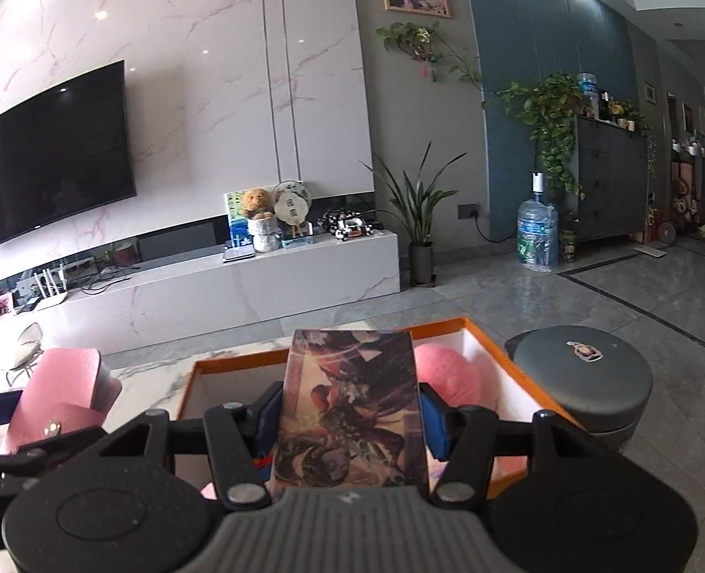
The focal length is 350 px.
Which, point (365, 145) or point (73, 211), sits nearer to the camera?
point (73, 211)

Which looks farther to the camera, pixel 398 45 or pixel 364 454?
pixel 398 45

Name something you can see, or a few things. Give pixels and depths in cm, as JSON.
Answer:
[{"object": "round grey stool", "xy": [592, 379], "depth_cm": 40.2}, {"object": "pink plush", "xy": [445, 378], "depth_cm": 28.3}, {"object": "illustrated card box", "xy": [351, 403], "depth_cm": 12.1}, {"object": "white marble TV console", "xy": [225, 289], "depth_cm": 151.5}]

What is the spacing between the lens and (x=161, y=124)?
1415 mm

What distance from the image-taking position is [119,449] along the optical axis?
6.3 centimetres

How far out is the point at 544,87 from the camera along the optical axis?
70.91 inches

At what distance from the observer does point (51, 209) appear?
4.060 ft

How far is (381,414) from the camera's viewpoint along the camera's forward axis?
0.386 ft

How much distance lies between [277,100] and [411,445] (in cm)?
178.6

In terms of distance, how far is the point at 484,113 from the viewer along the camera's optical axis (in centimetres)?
191.0

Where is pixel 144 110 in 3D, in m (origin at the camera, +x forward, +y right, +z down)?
(1.363, -1.002, -0.869)

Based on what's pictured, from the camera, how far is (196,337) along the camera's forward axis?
1536 mm

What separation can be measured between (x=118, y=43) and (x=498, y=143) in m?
2.26

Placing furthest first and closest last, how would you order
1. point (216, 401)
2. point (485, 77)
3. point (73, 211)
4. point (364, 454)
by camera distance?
point (485, 77) > point (73, 211) > point (216, 401) > point (364, 454)

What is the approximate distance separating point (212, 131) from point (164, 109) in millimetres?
282

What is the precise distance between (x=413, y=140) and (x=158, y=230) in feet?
4.71

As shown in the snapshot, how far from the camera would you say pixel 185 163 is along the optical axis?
1.52 metres

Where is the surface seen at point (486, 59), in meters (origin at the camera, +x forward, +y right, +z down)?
(1.786, 0.832, -1.428)
